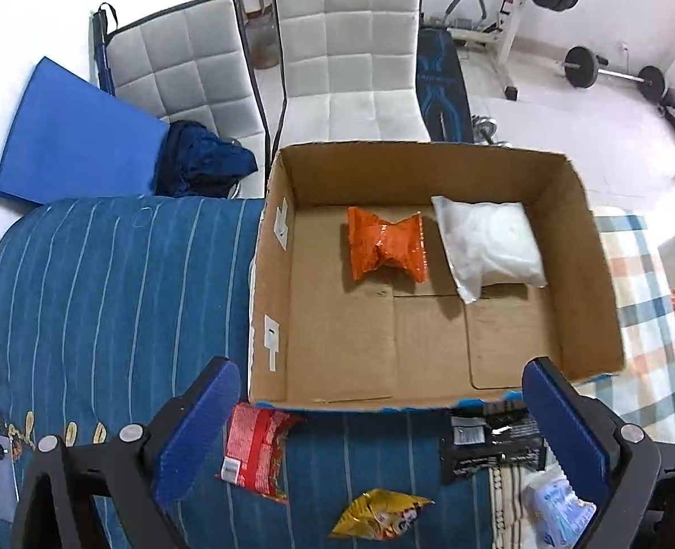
Which is farther from the spot the photo was taken from, the blue striped cover located at (x=110, y=297) or the open cardboard box located at (x=591, y=270)?
the blue striped cover
Could you estimate how far the orange packet located at (x=386, y=243) is from the camera?
0.363 m
What is the direct line distance between the open cardboard box located at (x=591, y=270) and the light blue packet located at (x=558, y=506)?
0.268 m
Is the yellow packet located at (x=379, y=522) less than 0.6 m away from where the picture was taken? True or false?
true
How far does the red packet located at (x=256, y=449) sit from the white bag located at (x=488, y=240)?
0.326 m
Estimate depth: the black packet located at (x=488, y=443).
0.313 m
From where this photo was taken, how far away is the red packet located at (x=256, y=449)?
0.316 m
Please tell me whether the light blue packet located at (x=558, y=506) or the spot at (x=255, y=227) is farther from the camera.
the spot at (x=255, y=227)
